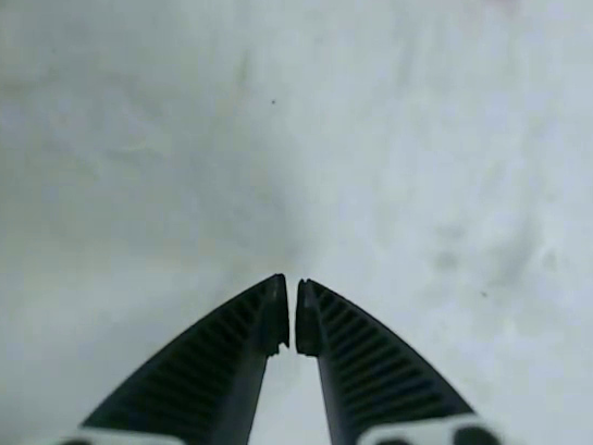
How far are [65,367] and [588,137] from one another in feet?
0.496

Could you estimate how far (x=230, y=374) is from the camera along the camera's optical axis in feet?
0.311

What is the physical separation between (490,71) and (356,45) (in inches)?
1.31

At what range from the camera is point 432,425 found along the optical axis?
78 millimetres

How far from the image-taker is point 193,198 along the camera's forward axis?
125 mm

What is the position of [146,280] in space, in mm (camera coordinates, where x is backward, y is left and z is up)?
(-131, 40, -15)

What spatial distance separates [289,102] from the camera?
0.390ft

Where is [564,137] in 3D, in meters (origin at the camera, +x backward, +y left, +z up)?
(-0.122, -0.068, 0.021)

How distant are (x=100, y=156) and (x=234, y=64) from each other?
0.040 meters

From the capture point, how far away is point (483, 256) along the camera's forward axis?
131 millimetres

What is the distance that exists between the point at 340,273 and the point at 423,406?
5.1 centimetres

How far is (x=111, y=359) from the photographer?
0.138 m

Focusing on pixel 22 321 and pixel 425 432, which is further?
pixel 22 321

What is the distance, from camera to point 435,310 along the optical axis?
0.443 ft

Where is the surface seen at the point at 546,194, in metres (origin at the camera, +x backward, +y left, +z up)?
(-0.126, -0.065, 0.007)

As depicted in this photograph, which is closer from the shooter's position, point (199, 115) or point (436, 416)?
point (436, 416)

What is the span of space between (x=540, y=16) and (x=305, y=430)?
12.7 cm

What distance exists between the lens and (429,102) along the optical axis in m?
0.119

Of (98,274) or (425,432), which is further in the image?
(98,274)

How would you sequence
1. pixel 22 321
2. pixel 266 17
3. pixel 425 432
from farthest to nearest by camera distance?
pixel 22 321
pixel 266 17
pixel 425 432

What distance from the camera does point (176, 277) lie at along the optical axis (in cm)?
13.1

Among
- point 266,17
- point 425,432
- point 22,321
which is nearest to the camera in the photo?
point 425,432
